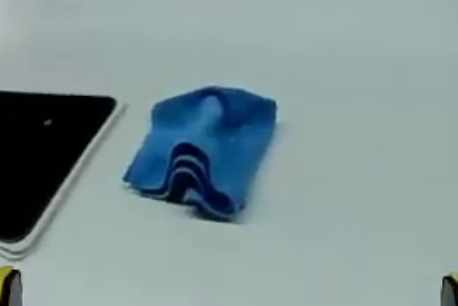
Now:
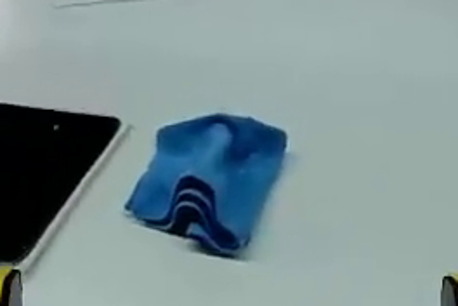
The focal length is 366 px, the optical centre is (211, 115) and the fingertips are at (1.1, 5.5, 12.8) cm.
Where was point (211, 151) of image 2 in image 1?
[204, 122]
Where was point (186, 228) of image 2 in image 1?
[183, 195]
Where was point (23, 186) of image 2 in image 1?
[23, 169]
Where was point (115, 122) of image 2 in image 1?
[111, 102]
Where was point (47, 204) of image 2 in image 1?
[46, 184]
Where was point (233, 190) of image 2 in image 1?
[226, 157]
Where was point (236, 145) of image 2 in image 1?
[228, 115]
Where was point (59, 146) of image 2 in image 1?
[57, 128]
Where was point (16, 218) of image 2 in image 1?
[16, 199]
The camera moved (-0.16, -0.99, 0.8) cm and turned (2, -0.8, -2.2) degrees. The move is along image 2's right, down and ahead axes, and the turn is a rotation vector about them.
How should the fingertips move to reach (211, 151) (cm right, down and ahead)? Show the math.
Match in image 1: (204, 122)
Lens distortion: small
Without the rotation = (204, 122) rotated by (-2, 0.8, 2.2) degrees = (209, 135)
Shift in y = 135 - 151 = -16 px
Pixels from centre = 135 - 115 = 20 px
Depth = (focal length * move down - pixels from centre * move ahead) / shift = (366 * (-0.99) - 20 * 0.8) / (-16) = (-362.34 - 16) / (-16) = -378.34 / (-16) = 23.6 cm
Right of the camera = (x - centre x) * depth / focal length = (211 - 211) * 23.6 / 366 = 0.0 cm
Down from the camera = (y - centre y) * depth / focal length = (151 - 115) * 23.6 / 366 = 2.3 cm
Offset = (right, down, depth) - fingertips = (0.0, 2.3, 23.6) - (1.1, 5.5, 12.8) = (-1.1, -3.2, 10.8) cm
If I closed now, would that point be between the fingertips? no
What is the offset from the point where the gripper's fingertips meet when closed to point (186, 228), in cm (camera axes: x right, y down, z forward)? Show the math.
Match in image 1: (183, 195)
Lens distortion: too large to triangulate
Depth: about 20.7 cm
Right of the camera: about -1.5 cm
Down from the camera: about 6.6 cm
Offset = (right, down, depth) - fingertips = (-1.5, 6.6, 20.7) - (1.1, 5.5, 12.8) = (-2.6, 1.1, 7.9) cm
If I closed now, would that point be between the fingertips? no
